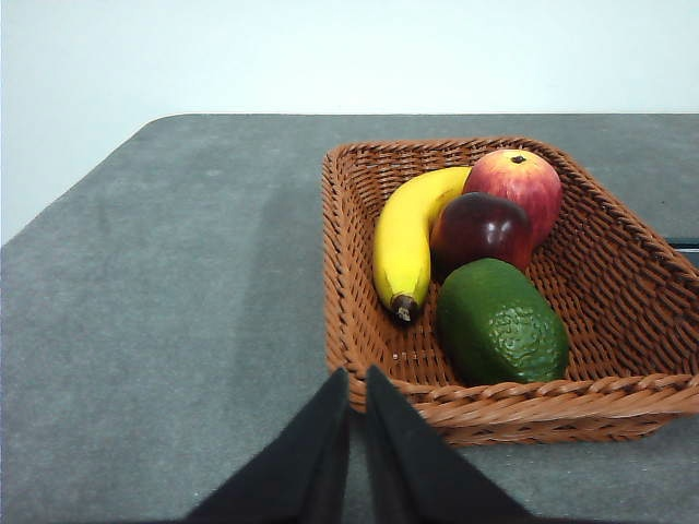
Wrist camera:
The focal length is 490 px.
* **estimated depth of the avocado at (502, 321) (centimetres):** 23.3
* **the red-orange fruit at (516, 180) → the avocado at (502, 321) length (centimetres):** 13.6
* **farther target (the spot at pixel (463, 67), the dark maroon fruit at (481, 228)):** spot at pixel (463, 67)
